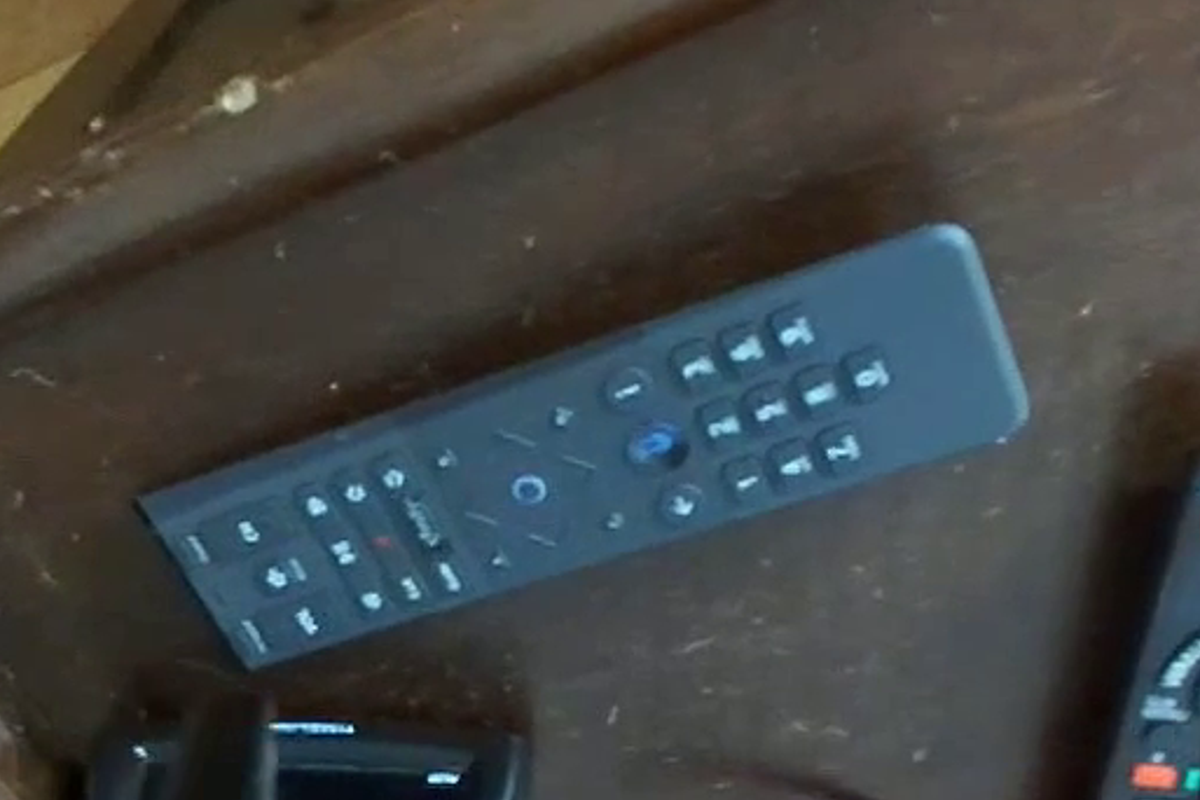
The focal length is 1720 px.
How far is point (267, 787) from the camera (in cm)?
14.8
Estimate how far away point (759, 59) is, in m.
0.313
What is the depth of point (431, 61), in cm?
29.4
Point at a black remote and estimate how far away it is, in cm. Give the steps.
Pixel: (822, 377)
Edge pixels: (193, 585), (1000, 322)
Apparent size = √((1000 − 193)² + (585 − 322)²) = 849 px
Physical size ≈ 17.0 cm
Depth = focal length × physical size / apparent size = 1720 × 17.0 / 849 = 34.4 cm
